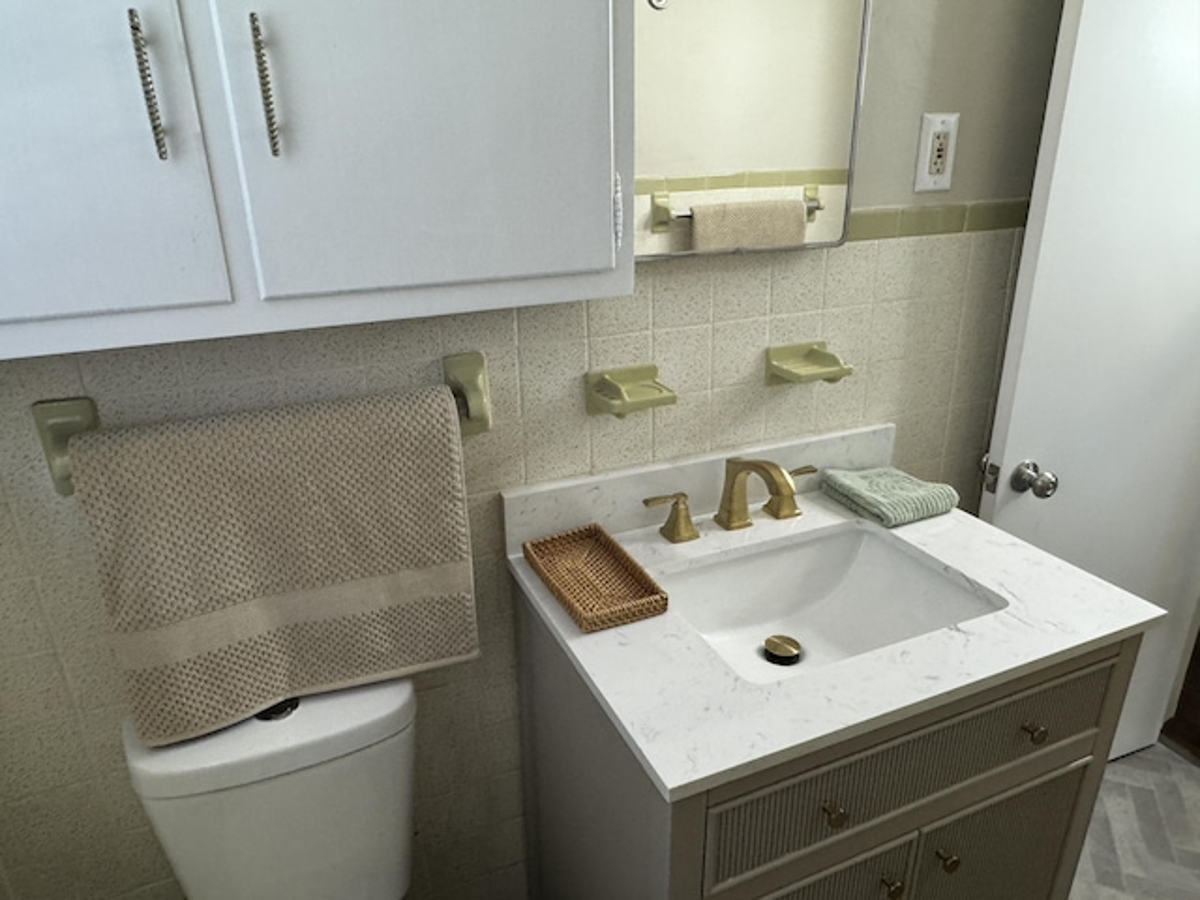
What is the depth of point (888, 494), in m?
1.322
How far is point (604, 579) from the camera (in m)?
1.118
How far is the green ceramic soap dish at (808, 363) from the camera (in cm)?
130.2
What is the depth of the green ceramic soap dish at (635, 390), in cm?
117.8
